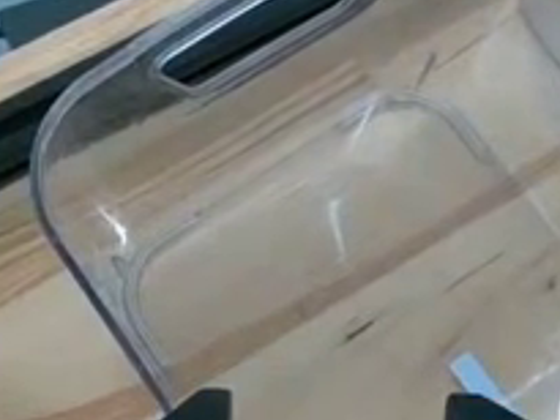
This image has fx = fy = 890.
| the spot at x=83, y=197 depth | 31.4cm |
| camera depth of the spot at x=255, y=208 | 31.8cm |
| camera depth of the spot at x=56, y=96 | 32.1cm |
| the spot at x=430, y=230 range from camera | 32.3cm |
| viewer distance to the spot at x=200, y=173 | 32.1cm |
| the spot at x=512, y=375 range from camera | 30.8cm |
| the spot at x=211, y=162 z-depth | 32.3cm |
